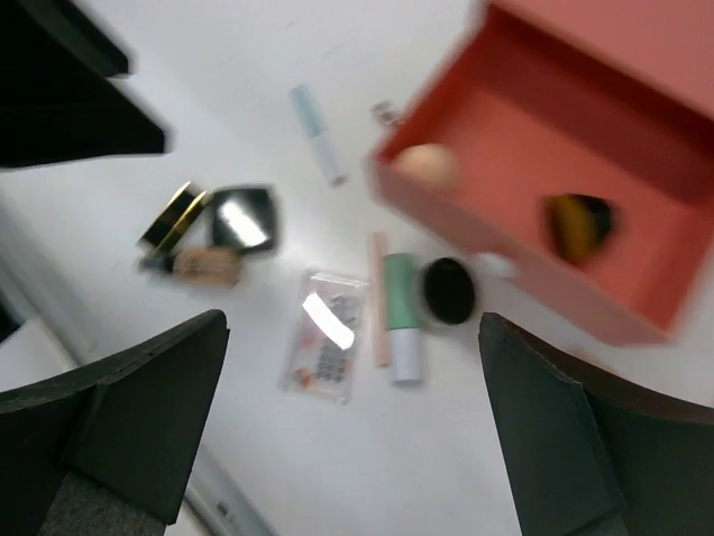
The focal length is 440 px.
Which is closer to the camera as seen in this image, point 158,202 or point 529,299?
point 529,299

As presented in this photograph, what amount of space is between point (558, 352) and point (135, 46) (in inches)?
23.64

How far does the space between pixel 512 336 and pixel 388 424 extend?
1.020ft

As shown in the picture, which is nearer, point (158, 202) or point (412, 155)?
point (412, 155)

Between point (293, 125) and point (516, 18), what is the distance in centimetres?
27.6

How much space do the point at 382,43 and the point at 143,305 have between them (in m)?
0.394

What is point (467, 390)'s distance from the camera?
1.329ft

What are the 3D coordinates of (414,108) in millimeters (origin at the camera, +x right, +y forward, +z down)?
(35, 263, -96)

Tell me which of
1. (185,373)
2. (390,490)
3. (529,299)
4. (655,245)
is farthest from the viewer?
(529,299)

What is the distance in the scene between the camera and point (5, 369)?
16.48 inches

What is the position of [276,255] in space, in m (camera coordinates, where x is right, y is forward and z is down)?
(-0.081, 0.448, -0.013)

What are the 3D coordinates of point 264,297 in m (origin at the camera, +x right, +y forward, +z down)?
(-0.091, 0.437, 0.029)

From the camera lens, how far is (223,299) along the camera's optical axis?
0.437 meters

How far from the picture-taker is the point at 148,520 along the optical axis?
3.93 inches

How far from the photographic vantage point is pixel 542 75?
1.002ft

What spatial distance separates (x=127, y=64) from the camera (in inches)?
10.13

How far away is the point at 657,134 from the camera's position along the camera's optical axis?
11.28 inches

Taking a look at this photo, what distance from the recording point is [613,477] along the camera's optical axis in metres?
0.066

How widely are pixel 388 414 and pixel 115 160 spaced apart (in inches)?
15.61

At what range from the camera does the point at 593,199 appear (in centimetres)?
27.2

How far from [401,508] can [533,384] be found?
33.5 cm

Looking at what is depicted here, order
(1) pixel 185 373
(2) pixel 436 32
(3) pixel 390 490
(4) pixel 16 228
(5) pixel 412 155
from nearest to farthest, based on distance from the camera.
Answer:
(1) pixel 185 373, (5) pixel 412 155, (3) pixel 390 490, (4) pixel 16 228, (2) pixel 436 32
